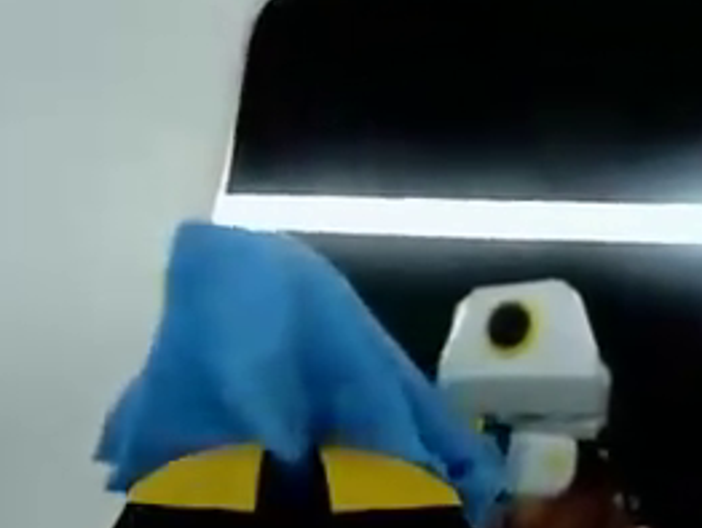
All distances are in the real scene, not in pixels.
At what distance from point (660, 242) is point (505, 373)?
1.88 inches

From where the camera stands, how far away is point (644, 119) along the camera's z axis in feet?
0.41

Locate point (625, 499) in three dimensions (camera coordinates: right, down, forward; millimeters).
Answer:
(67, 57, 116)

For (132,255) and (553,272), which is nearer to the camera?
(553,272)

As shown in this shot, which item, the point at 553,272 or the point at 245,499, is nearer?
the point at 245,499

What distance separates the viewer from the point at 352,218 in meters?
0.14

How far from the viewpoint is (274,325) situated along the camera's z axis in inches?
4.57

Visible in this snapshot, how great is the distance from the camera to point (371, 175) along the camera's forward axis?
14.2 cm

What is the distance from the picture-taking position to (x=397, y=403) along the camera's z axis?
116 mm

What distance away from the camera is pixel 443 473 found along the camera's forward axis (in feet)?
0.38

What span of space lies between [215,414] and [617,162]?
108mm

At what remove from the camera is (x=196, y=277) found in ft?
0.41

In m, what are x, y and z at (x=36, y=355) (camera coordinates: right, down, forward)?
(-0.106, 0.034, 0.172)

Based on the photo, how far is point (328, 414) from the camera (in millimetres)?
114

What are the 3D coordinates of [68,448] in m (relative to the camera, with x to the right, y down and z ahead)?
(-0.090, 0.064, 0.164)

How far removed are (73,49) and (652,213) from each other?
200 mm

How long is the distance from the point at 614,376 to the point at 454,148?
0.07 meters

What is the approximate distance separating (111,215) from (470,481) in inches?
5.17

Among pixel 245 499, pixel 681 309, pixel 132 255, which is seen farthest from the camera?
pixel 132 255

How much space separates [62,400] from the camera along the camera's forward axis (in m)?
0.17

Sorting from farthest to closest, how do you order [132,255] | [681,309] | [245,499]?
[132,255], [681,309], [245,499]

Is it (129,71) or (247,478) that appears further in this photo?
(129,71)
